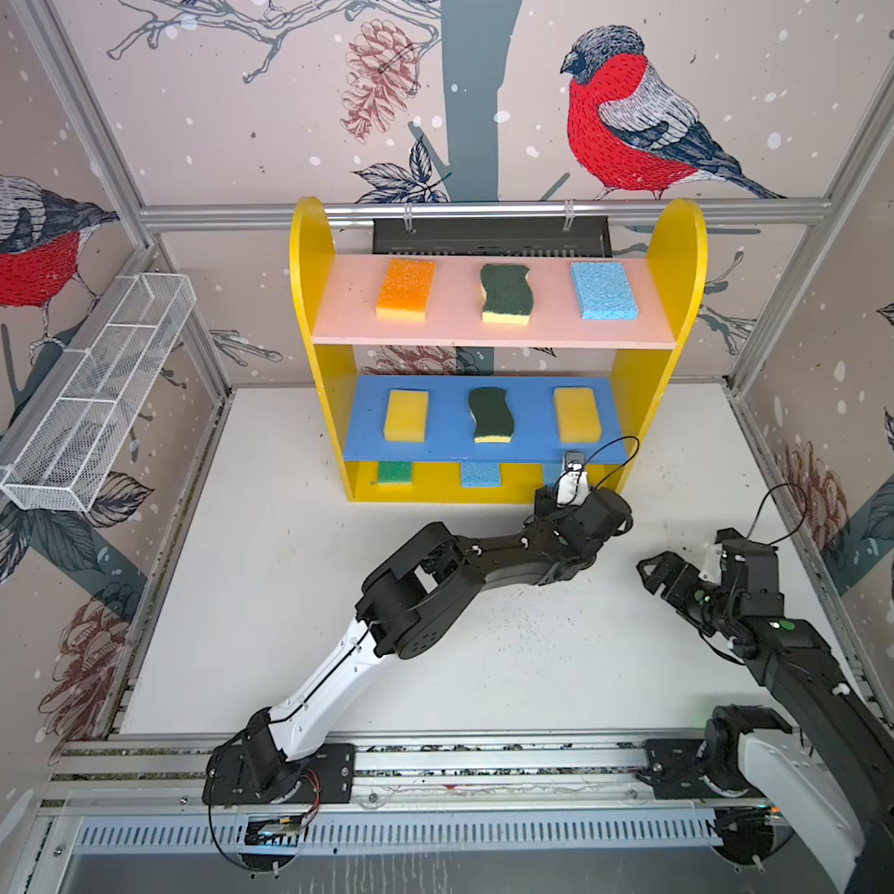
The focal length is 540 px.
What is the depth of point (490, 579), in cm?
61.3
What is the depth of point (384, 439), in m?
0.943
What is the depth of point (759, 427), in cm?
120.2
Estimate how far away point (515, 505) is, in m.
1.036
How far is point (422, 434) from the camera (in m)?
0.933
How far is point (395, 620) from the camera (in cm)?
57.8
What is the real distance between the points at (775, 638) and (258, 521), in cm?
83.0
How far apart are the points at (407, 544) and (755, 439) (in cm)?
93.2
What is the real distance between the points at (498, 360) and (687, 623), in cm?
67.1
